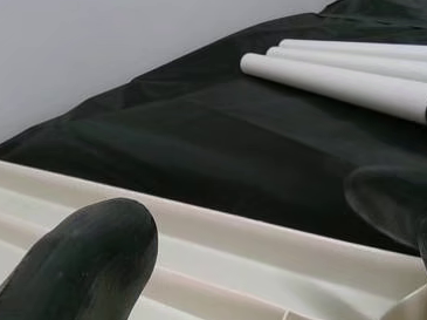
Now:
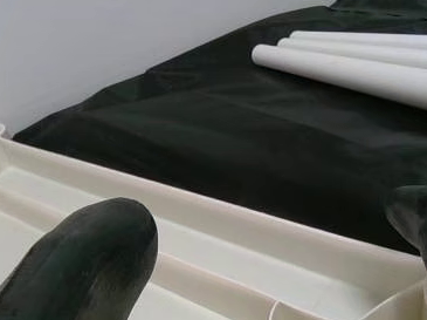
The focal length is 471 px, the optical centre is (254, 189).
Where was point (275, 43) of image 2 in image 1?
[264, 52]
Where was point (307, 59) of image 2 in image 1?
[297, 68]
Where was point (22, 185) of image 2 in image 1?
out of view
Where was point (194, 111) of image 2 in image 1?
[181, 124]
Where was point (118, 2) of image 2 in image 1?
[101, 11]
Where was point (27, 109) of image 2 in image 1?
[6, 122]
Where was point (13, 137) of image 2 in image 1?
out of view
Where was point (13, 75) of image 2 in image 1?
out of view
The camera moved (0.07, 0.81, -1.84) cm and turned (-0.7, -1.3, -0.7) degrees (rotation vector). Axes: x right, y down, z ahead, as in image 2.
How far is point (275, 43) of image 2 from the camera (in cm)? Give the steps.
In image 1: (264, 52)
Lens distortion: small
Corrected for the turn = (264, 52) rotated by (0.7, 1.3, 0.7) degrees = (276, 46)
Disparity in y = 46 - 43 = 3 px, too small to triangulate
Estimated depth ≈ 60.9 cm
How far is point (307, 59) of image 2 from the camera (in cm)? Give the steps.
In image 1: (297, 68)
Lens distortion: small
Corrected for the turn = (297, 68) rotated by (0.7, 1.3, 0.7) degrees = (309, 62)
Disparity in y = 62 - 59 = 3 px, too small to triangulate
Estimated depth ≈ 51.6 cm
